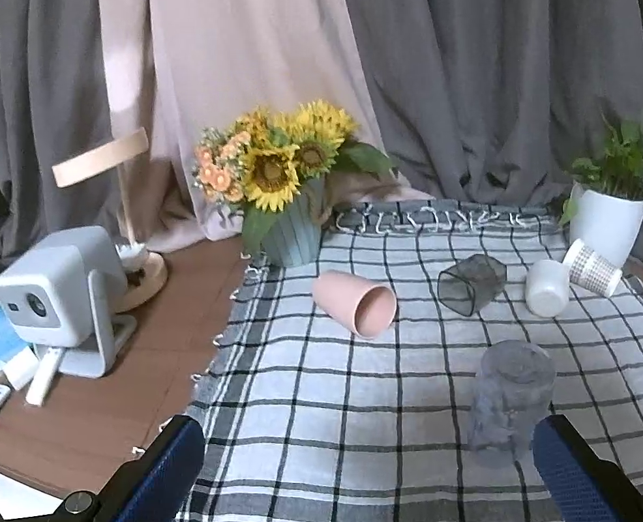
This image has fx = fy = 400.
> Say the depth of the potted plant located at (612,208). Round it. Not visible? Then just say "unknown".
51 centimetres.
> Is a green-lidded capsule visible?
No.
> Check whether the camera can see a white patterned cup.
Yes.
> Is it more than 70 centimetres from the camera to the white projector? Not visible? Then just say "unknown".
No.
